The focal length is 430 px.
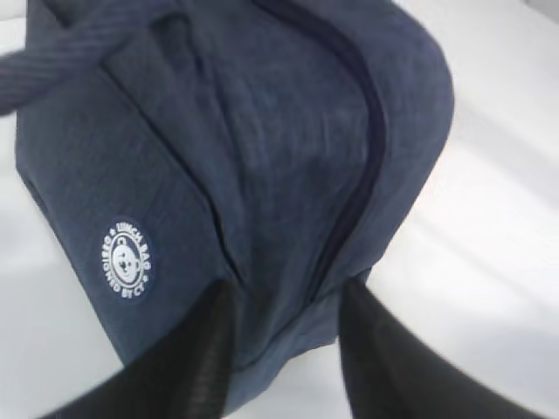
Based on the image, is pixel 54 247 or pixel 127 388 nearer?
pixel 127 388

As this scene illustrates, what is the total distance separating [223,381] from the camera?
10.0cm

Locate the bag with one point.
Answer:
(262,156)

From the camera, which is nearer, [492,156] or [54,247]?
[54,247]

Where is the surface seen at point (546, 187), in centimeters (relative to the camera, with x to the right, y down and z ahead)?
(22.9, -0.7, 37.2)

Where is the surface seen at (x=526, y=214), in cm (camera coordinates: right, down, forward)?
(19.8, 1.5, 34.7)

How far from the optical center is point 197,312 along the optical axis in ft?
0.315

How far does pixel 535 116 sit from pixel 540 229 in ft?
0.502

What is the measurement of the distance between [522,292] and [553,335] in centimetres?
3.1

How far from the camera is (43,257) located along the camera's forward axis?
0.252 m

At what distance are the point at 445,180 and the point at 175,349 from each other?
31.6cm

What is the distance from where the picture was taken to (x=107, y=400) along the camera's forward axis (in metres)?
0.065

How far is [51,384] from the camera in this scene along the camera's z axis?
0.695 feet

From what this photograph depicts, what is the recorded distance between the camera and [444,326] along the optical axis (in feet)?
0.887

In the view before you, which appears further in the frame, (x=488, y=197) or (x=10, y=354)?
(x=488, y=197)

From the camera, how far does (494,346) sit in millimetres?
269

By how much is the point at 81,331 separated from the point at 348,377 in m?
0.175

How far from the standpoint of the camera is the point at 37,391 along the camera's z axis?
209 mm
